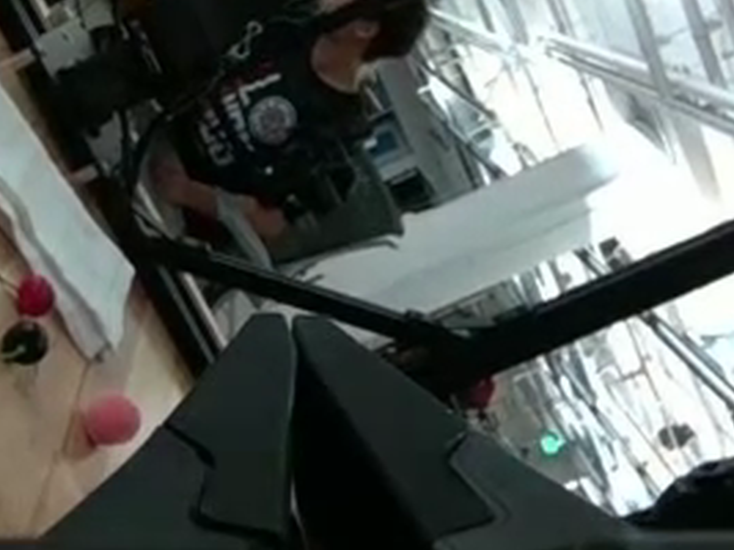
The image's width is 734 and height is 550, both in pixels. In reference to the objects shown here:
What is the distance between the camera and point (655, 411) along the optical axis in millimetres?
4893

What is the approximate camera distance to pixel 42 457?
44.7cm

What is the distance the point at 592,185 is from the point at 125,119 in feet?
14.181

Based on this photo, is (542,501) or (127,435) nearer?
(542,501)

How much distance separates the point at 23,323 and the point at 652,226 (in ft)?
15.506

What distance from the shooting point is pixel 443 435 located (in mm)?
76

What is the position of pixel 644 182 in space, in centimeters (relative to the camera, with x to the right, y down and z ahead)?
(141.1, -49.0, 488.3)

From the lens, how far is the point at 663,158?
4.883 m

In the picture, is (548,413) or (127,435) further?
(548,413)

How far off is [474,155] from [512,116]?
33.6 centimetres

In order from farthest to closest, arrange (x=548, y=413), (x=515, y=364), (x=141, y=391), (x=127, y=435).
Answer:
1. (x=548, y=413)
2. (x=515, y=364)
3. (x=141, y=391)
4. (x=127, y=435)

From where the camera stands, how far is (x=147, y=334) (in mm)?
717

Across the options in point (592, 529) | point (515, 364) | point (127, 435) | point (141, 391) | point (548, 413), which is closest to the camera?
point (592, 529)

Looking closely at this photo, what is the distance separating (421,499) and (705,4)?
15.098ft

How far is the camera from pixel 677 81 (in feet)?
14.626

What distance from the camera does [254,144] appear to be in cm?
72.6

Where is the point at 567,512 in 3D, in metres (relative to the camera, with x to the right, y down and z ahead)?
(0.013, 0.016, 0.066)

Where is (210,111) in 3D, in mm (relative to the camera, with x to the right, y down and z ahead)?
(-133, -138, 734)

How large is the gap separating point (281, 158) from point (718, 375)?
14.082ft

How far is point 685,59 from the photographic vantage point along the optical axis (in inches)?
175.25

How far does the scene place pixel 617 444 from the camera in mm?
4949

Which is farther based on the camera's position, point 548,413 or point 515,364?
point 548,413

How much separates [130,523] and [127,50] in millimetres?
699
